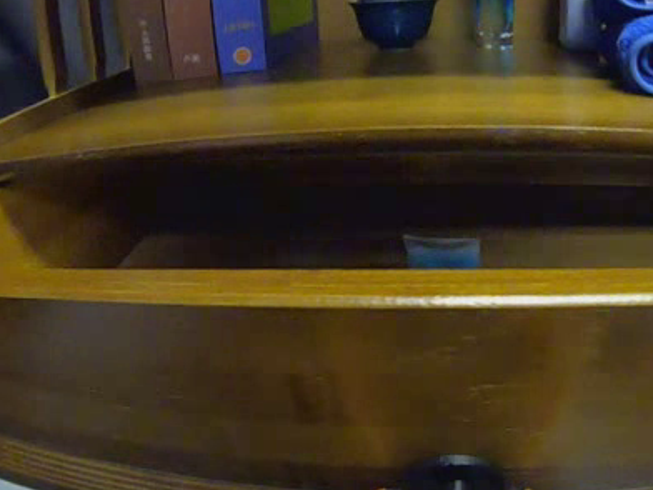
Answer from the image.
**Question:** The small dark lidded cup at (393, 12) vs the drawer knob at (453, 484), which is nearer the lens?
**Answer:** drawer knob

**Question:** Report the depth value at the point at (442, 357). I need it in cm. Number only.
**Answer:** 11

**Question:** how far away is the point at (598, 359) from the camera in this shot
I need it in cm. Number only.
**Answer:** 10

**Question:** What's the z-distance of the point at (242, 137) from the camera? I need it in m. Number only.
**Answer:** 0.21

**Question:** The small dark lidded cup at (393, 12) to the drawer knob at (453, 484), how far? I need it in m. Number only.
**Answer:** 0.37

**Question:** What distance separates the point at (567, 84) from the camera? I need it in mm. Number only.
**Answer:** 253

